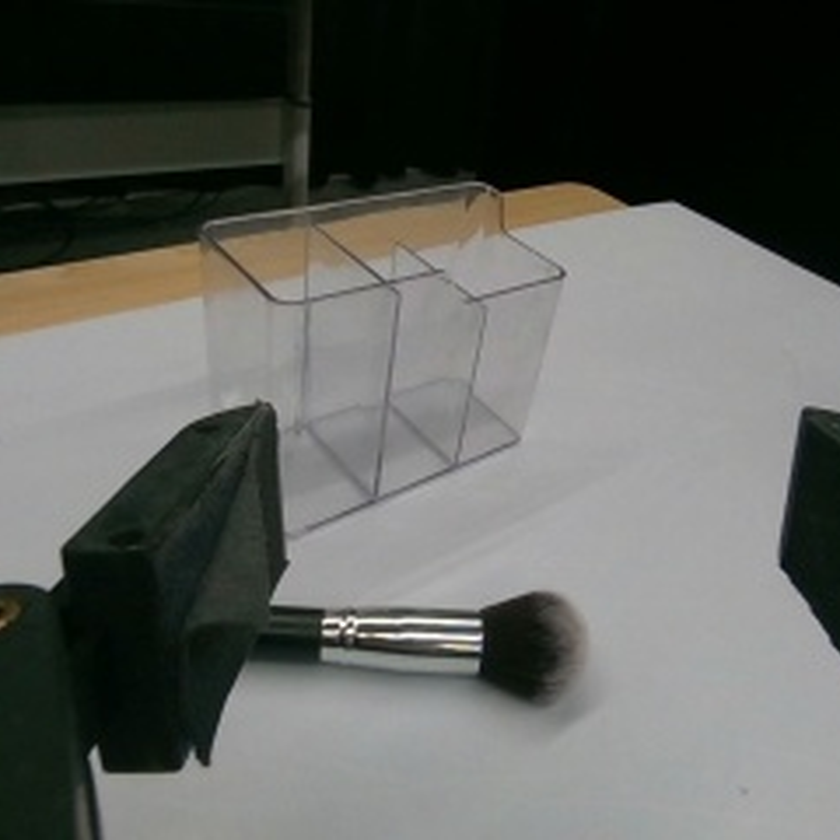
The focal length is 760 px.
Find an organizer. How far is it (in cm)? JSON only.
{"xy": [379, 295], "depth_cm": 24.2}
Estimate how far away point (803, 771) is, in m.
0.242
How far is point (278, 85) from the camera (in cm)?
166.6
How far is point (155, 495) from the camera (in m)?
0.074
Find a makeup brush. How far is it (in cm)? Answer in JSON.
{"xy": [512, 642], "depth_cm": 24.1}
